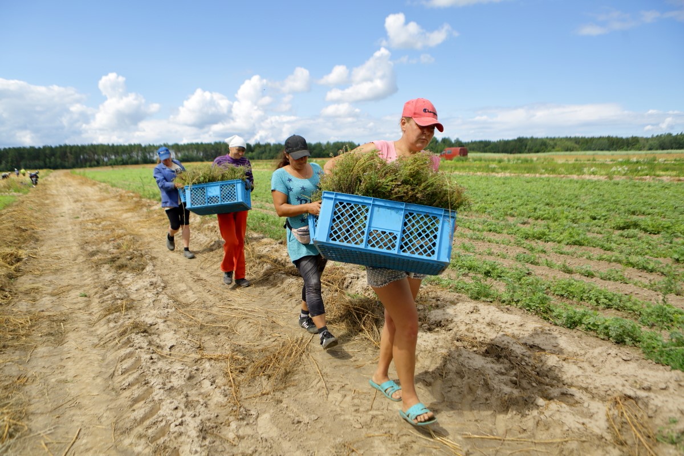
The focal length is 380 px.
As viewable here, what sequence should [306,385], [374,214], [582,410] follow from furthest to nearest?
1. [306,385]
2. [582,410]
3. [374,214]

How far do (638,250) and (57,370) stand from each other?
29.7 ft

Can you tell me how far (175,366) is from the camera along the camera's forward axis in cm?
362

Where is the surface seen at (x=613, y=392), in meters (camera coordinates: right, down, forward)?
(2.10, 1.27, 2.94)

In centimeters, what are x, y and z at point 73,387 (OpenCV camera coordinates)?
(-233, 139, 330)

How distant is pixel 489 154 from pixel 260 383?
2940 inches

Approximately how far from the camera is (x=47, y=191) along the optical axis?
89.6 ft

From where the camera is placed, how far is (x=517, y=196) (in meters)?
14.6

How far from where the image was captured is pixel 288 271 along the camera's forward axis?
6336mm

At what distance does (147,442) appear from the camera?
2658mm

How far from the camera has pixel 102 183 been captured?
3309 centimetres

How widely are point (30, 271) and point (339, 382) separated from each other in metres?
6.31

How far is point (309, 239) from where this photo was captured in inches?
151

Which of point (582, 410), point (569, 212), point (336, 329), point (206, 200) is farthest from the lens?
point (569, 212)

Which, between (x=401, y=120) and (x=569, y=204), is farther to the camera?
(x=569, y=204)

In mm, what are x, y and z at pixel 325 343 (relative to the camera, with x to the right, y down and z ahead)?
(-163, 1165, 3811)

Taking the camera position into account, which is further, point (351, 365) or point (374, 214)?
point (351, 365)

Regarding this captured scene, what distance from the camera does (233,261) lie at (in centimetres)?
605

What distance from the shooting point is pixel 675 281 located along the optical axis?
17.9ft

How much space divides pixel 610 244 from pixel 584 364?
18.2 feet

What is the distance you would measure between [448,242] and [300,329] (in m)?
2.75

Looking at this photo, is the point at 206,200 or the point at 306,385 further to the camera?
the point at 206,200

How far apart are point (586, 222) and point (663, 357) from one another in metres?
7.67
